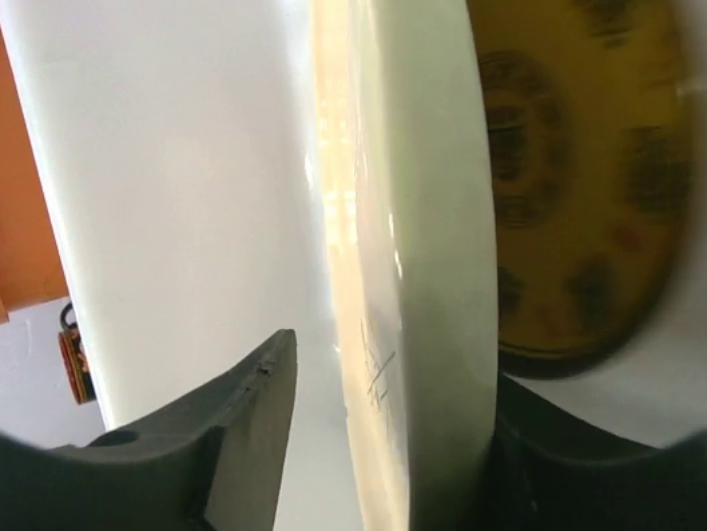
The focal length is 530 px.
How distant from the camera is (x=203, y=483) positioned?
70mm

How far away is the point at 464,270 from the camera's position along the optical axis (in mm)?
75

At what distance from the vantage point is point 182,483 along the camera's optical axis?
2.44 inches

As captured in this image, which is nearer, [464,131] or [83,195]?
[464,131]

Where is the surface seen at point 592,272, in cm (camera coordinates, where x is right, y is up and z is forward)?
(7.3, -0.2, 15.7)

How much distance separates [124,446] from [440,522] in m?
0.052

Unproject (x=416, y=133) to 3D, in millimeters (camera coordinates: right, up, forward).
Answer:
(9, 18, 71)

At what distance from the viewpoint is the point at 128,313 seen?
25.7 cm

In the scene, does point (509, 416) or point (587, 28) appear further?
point (587, 28)

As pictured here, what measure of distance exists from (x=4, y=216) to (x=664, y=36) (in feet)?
1.514

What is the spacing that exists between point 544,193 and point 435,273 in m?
0.106

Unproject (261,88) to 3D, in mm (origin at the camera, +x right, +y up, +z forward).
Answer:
(-49, 93, 279)

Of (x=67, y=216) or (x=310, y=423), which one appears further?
(x=310, y=423)

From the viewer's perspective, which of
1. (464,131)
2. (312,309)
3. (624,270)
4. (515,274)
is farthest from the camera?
(312,309)

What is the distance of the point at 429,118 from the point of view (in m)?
0.072

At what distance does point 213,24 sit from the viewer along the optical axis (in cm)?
26.4

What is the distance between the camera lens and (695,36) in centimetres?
12.5

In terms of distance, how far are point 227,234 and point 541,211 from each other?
16.8 centimetres

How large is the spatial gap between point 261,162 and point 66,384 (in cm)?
77.9

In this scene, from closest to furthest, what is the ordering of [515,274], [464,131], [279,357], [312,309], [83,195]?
[464,131] < [279,357] < [515,274] < [83,195] < [312,309]

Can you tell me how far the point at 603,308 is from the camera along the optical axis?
159 mm

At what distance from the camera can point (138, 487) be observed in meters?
0.051
